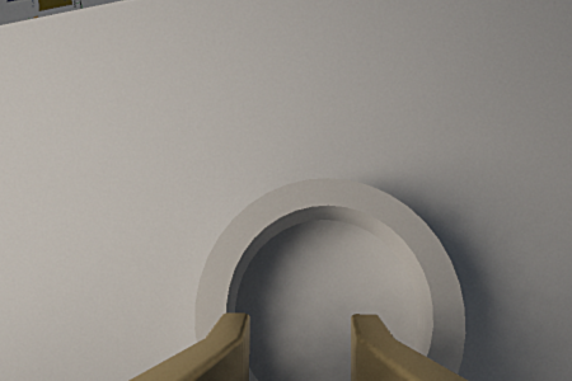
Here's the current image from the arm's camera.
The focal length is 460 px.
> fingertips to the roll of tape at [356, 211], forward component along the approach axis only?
Around 1.4in.
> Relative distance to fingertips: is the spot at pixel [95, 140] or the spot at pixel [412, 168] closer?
The spot at pixel [412, 168].
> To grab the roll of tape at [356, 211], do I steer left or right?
Right.
